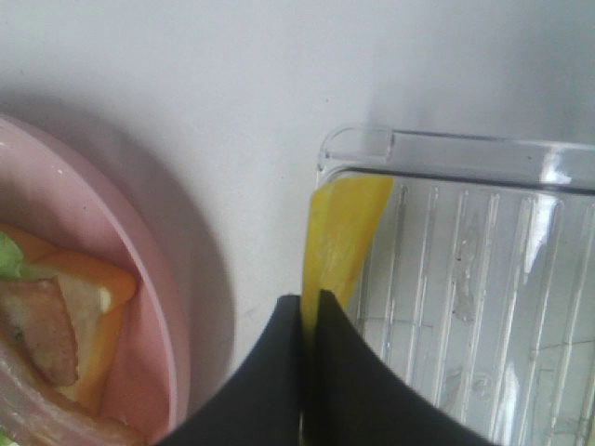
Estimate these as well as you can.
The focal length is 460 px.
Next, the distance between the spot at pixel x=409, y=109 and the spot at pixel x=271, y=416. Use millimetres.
134 mm
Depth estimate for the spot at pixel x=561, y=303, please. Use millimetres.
177 mm
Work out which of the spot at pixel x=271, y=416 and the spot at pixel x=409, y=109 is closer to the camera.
the spot at pixel x=271, y=416
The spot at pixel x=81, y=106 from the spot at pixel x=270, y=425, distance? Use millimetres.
175 mm
